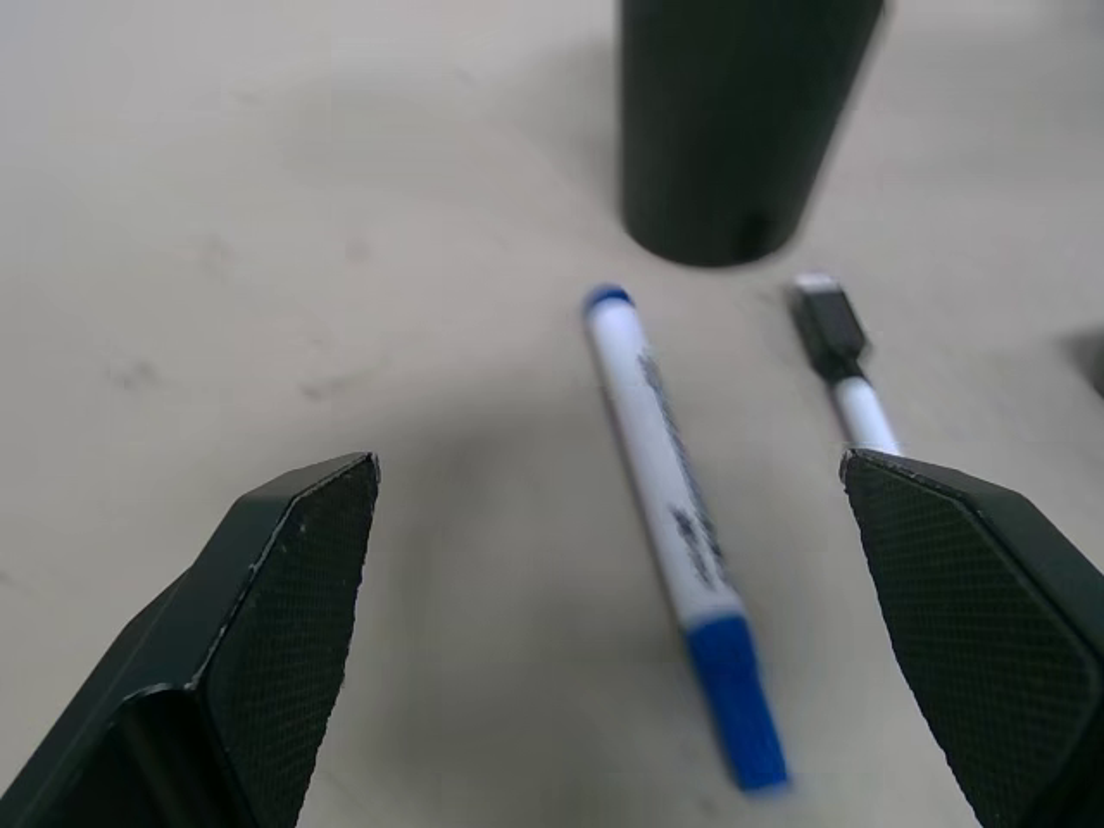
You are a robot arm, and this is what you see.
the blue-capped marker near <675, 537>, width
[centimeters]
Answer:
1.3
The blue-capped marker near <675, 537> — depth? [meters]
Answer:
0.143
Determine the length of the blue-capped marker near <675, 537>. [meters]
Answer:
0.121
